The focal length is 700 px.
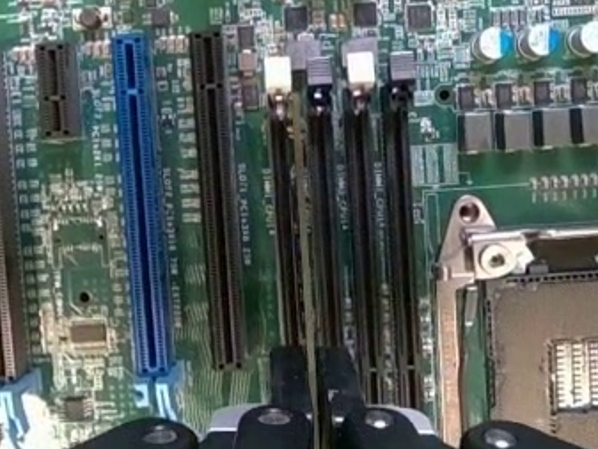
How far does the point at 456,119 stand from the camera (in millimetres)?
193

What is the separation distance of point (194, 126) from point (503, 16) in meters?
0.09

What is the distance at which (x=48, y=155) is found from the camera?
0.19 m

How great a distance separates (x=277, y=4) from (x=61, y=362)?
11.7cm

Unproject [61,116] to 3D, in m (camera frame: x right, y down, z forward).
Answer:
(-0.062, -0.028, 0.178)

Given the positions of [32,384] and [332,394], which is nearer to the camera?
[332,394]

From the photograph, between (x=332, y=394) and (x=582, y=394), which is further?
(x=582, y=394)

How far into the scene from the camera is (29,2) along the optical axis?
184 millimetres

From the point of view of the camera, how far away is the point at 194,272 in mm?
195

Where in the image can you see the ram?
(314, 430)

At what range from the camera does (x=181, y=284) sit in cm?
19.5

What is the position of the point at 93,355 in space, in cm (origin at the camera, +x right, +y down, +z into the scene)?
(-5.8, 3.7, 19.6)

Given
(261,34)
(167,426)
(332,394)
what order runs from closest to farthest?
(167,426) → (332,394) → (261,34)

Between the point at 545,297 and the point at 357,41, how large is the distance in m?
0.09

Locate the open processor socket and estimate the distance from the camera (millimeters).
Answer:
(577, 362), 201 millimeters

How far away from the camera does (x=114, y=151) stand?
0.624ft

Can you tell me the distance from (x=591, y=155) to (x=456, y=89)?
0.04m

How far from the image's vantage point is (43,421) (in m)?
0.20

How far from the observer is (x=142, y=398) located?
0.20 m
